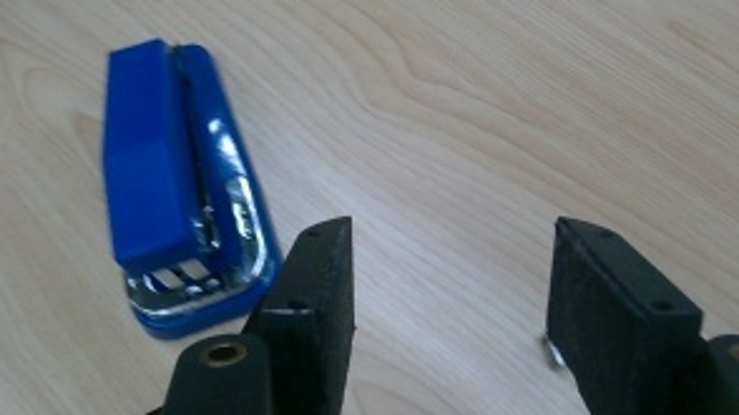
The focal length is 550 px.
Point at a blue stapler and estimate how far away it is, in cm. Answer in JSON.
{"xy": [197, 257], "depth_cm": 18.7}
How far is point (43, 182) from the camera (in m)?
0.237
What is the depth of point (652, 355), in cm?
7.2
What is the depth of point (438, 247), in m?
0.216
